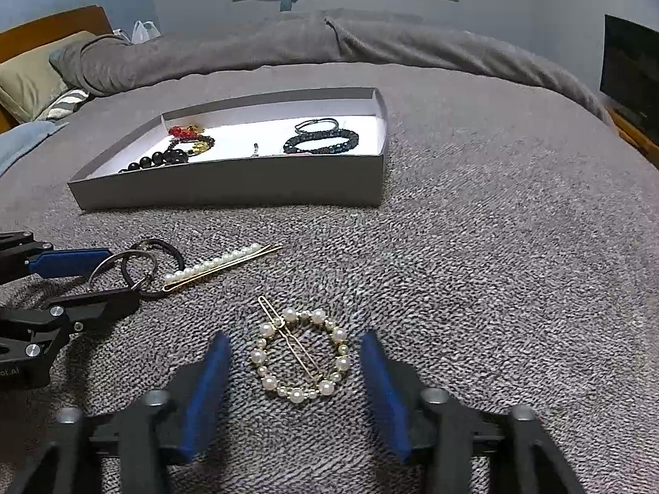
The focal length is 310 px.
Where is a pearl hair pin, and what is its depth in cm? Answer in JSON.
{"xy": [280, 324], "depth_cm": 13.3}
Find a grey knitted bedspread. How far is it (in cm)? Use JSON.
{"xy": [521, 261], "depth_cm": 13.8}
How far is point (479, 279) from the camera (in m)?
0.134
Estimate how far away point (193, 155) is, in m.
0.307
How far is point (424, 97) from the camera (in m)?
0.382
